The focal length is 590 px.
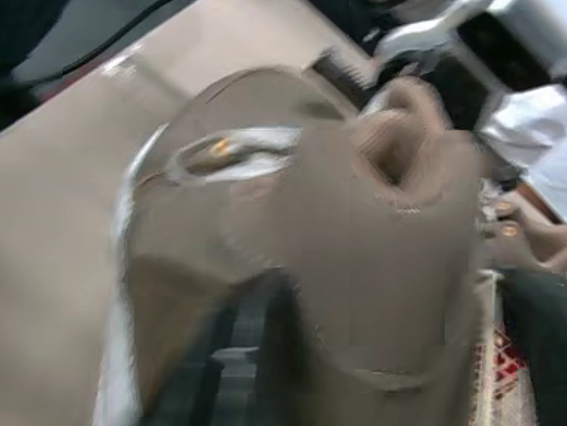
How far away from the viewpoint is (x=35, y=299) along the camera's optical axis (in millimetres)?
311

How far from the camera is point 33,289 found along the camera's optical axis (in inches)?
12.34

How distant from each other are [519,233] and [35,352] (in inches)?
15.56

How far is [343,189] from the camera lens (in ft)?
0.325

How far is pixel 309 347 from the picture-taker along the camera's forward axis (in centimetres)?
9.7

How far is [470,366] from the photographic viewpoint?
0.104 meters

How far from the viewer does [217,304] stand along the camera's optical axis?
91 millimetres

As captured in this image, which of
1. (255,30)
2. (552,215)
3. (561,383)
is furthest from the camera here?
(552,215)

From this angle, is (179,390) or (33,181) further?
(33,181)

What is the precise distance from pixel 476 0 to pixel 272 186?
177 mm

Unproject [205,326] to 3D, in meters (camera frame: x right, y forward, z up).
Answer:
(-0.011, 0.083, -0.016)

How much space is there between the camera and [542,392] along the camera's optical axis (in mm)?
72

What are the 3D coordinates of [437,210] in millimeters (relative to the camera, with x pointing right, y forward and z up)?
(26, 96, 0)

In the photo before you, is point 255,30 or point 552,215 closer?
point 255,30

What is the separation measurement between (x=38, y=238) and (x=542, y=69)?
0.880 feet

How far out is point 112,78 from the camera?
43.8cm

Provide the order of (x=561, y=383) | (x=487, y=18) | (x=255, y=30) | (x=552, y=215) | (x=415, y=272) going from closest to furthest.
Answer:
(x=561, y=383), (x=415, y=272), (x=487, y=18), (x=255, y=30), (x=552, y=215)

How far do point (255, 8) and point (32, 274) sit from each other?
40.2cm

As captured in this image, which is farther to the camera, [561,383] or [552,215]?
[552,215]

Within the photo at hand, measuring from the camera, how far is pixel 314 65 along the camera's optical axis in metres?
0.342

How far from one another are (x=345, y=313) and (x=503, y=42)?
183 mm

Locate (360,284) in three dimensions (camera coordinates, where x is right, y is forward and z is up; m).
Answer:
(0.012, 0.094, -0.012)
